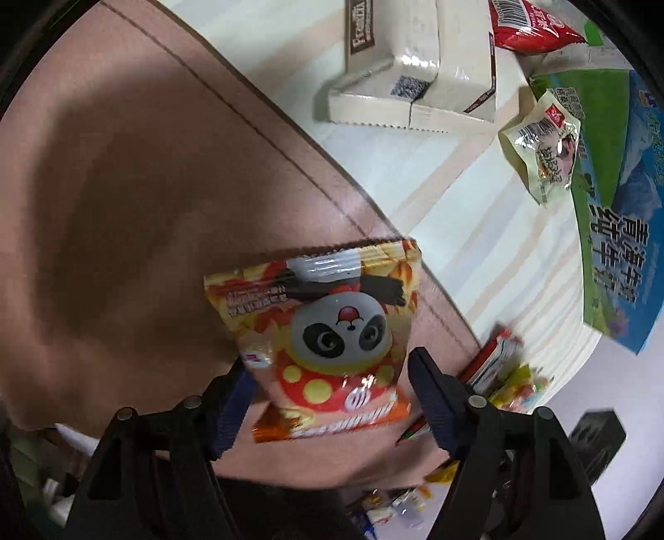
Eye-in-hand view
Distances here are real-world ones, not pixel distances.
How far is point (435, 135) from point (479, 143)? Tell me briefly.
Straight line: 25 millimetres.
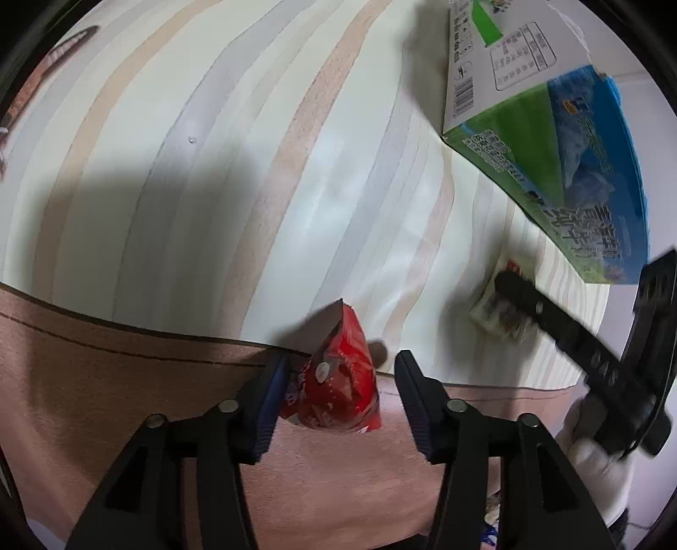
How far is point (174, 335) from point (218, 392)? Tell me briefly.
Straight line: 38 millimetres.
